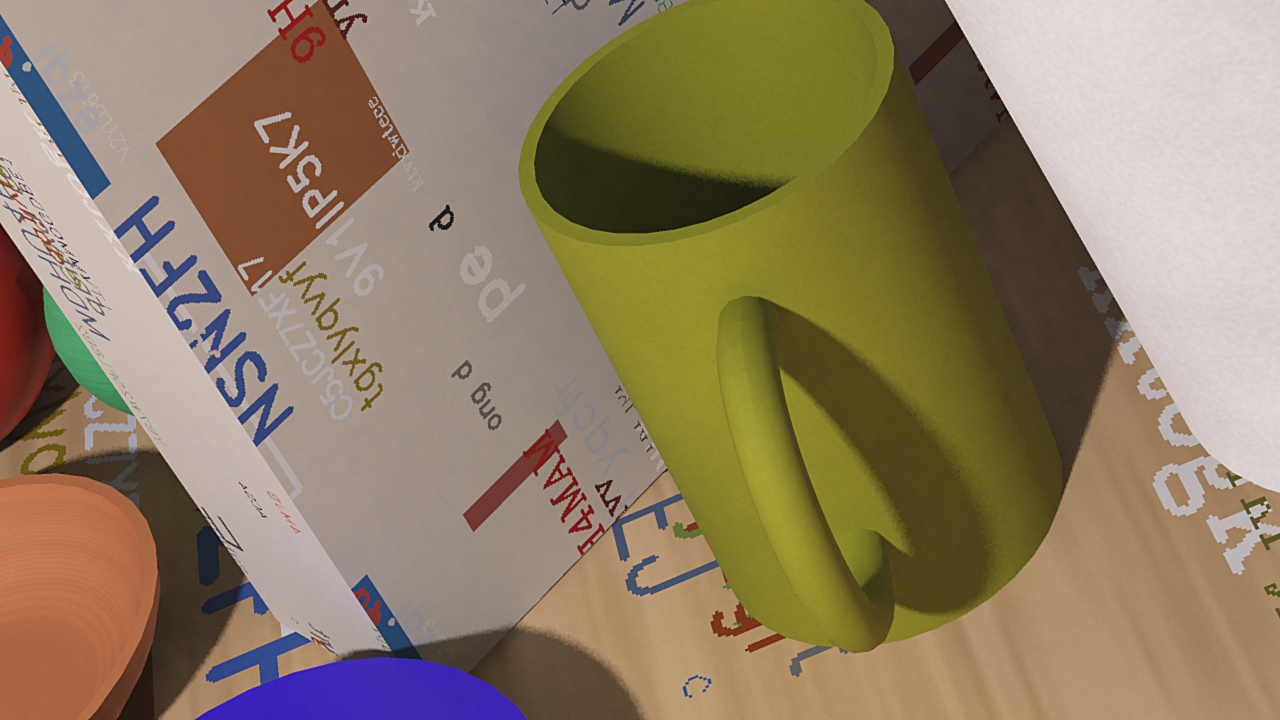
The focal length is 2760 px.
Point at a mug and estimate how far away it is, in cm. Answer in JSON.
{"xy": [800, 304], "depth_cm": 45.8}
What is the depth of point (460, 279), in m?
0.517
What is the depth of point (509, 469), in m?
0.538
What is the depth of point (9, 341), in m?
0.635
